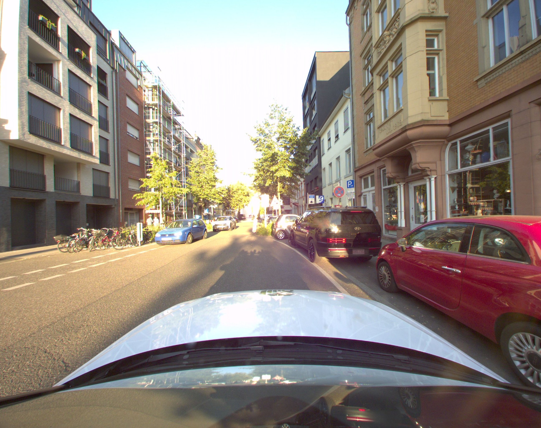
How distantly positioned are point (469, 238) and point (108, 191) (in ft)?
74.5

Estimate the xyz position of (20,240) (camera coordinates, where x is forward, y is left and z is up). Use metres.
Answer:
(11.68, 14.67, -1.57)

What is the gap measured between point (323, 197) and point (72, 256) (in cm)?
1871

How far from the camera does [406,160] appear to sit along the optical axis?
8.98 m

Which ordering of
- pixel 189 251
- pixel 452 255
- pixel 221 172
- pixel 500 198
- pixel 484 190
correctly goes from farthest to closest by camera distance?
1. pixel 221 172
2. pixel 484 190
3. pixel 189 251
4. pixel 500 198
5. pixel 452 255

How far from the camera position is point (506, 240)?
79.7 inches

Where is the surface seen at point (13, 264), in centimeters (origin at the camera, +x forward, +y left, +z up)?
(786, 1013, -198)

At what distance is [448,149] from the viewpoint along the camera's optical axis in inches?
288

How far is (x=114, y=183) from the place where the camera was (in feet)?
60.0

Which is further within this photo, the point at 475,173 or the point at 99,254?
the point at 475,173

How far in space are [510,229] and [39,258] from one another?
14923 mm

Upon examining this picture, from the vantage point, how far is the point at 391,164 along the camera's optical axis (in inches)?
355

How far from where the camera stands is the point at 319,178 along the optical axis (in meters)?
23.4

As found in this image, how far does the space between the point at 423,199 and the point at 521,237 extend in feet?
26.8

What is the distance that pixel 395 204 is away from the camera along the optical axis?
1165 centimetres

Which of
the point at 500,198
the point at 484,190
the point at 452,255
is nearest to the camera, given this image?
the point at 452,255

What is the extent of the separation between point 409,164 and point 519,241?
8.16 meters

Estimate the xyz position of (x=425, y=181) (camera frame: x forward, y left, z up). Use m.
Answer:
(8.19, -6.12, 1.23)

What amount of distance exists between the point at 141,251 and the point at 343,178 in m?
14.7

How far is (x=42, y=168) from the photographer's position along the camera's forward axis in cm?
1249

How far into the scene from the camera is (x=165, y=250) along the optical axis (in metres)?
9.29

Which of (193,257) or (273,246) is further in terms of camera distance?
(273,246)

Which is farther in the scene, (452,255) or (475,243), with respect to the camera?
(452,255)
